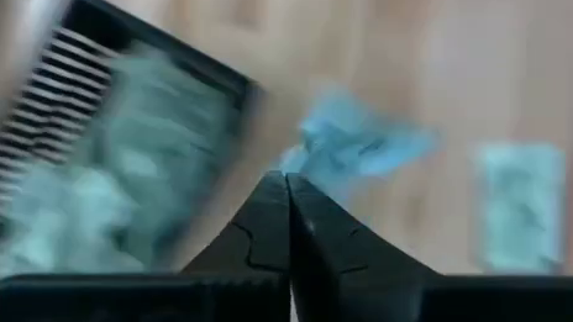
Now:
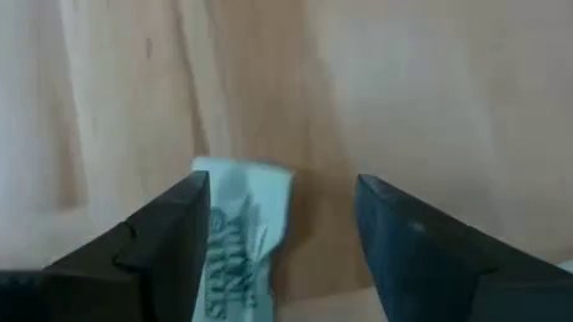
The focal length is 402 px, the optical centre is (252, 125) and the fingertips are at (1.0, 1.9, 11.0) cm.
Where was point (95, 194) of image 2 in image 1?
[270, 27]
